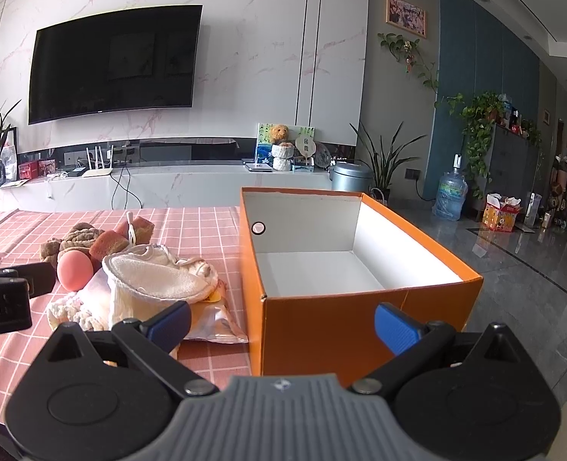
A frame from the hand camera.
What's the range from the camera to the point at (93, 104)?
The camera is 1.36 m from the point at (93, 104).

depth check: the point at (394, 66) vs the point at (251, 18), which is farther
The farther one is the point at (394, 66).

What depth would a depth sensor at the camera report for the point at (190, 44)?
It's about 1.38 m away.

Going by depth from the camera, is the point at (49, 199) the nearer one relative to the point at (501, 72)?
yes

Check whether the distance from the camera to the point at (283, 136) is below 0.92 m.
no

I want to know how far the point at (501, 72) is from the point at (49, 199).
roughly 4.11 m

